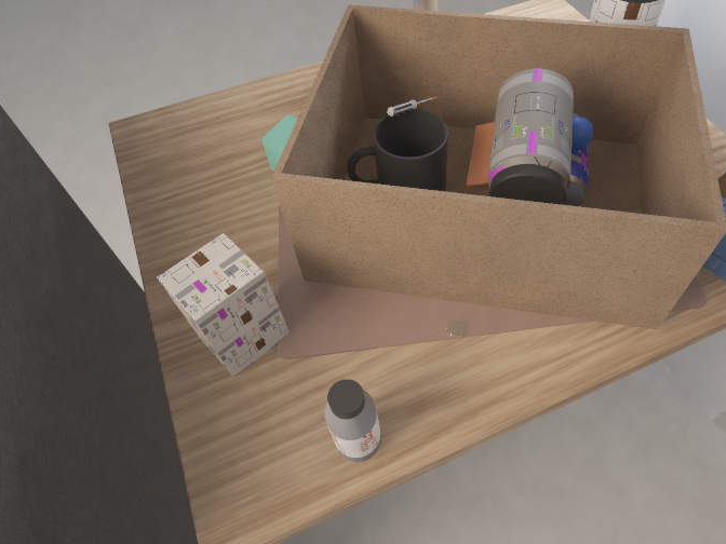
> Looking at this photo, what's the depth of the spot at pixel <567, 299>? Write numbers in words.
Five hundred sixty-seven millimetres
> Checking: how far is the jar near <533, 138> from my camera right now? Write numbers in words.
Five hundred forty-four millimetres
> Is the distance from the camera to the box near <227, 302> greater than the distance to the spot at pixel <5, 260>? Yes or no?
No
